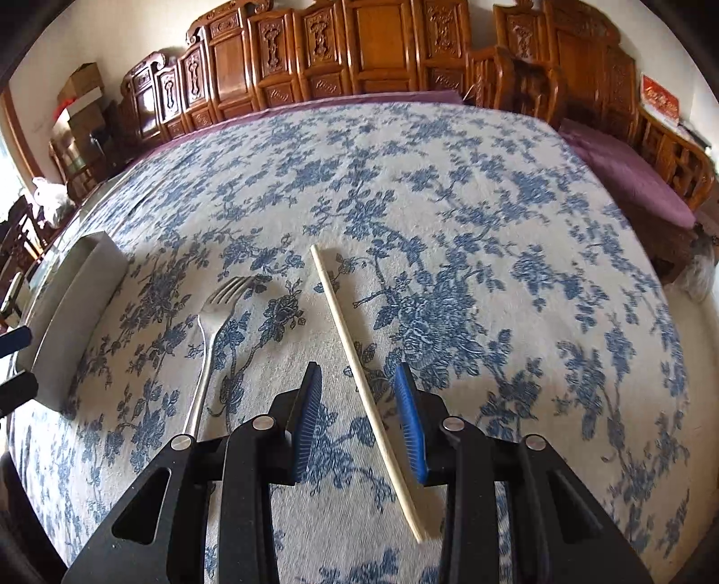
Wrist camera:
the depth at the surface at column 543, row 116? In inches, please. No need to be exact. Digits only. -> 17
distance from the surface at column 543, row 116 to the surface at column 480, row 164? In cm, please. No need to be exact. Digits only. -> 46
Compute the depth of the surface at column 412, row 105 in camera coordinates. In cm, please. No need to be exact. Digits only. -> 39
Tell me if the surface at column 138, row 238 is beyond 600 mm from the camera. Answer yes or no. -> no
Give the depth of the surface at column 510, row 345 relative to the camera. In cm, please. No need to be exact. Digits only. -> 14
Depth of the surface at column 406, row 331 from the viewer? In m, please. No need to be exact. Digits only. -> 0.15
